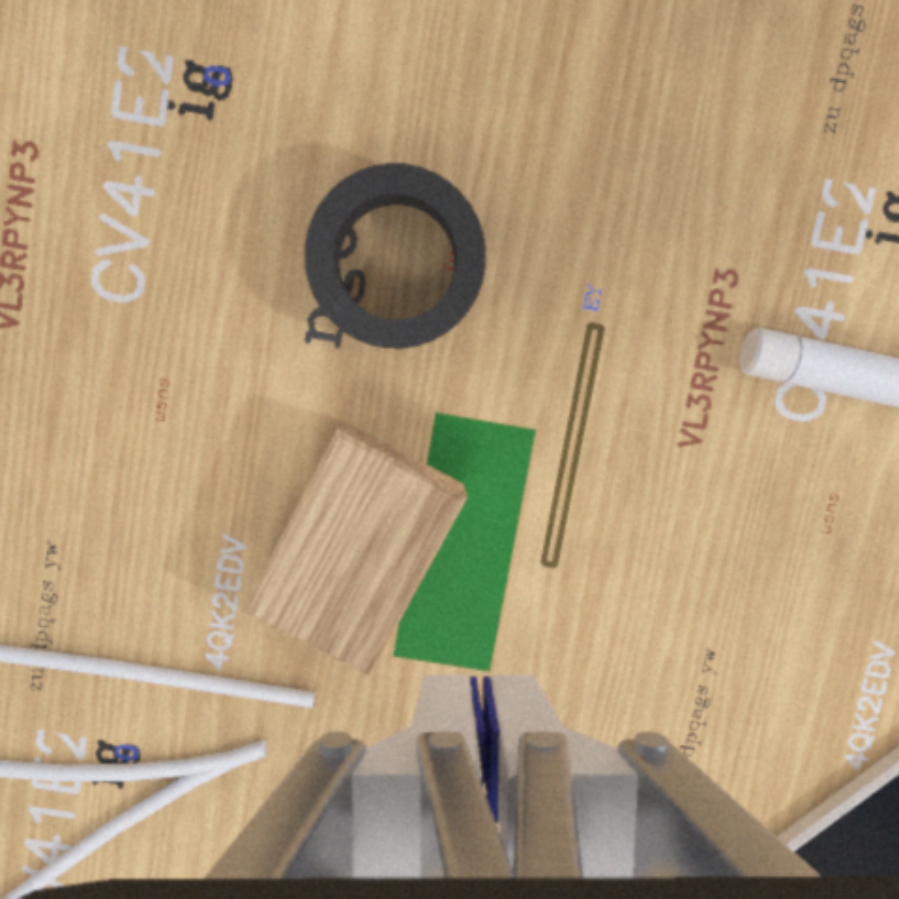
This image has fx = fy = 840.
Do we move right or left to line up with the point at (748, 113)? Answer in JSON. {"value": "right"}
How long is a straight line from the fingertips to the block? (in centimetres) Answer in JSON. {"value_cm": 8.5}
Please state the horizontal and vertical adjustment that aligns the gripper's axis with the roll of tape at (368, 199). (in centimetres) Answer in JSON. Use signs: + is right and up. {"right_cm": -2.4, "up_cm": 9.8}
What's the distance to the roll of tape from the camera position? (in centimetres) Answer in JSON. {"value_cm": 21.5}
Tell me whether the hand should shift up or down, as the wrist camera sees it, to point at the point at (268, 766). Answer in JSON. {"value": "down"}
how far left or right do the fingers have to go to be in line with the point at (787, 598)
(in centimetres) Answer in JSON. Use signs: + is right. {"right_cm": 10.0}
Homework: in the wrist camera image, how far above or below the gripper axis is the point at (748, 113)? (in centimetres) Answer in JSON. Use signs: + is up. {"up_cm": 12.4}
camera to the point at (268, 766) distance pls
(in centimetres) Answer in JSON. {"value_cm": 25.5}
